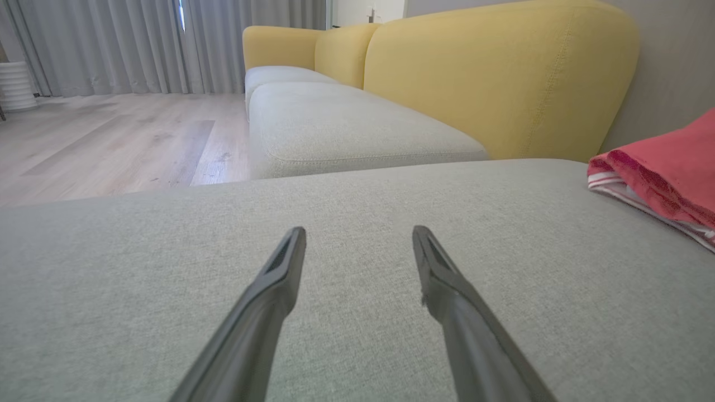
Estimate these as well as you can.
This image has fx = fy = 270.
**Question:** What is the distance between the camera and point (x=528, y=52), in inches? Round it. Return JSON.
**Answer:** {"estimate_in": 23}

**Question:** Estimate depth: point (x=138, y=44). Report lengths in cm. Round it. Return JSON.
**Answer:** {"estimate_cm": 260}

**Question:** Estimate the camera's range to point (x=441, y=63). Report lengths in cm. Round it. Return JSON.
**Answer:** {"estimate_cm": 87}

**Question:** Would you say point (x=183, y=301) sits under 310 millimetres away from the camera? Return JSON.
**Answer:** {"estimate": true}

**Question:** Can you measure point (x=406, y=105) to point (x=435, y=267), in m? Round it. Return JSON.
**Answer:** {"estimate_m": 1.12}

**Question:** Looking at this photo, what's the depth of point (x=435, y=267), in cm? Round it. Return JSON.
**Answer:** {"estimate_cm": 8}

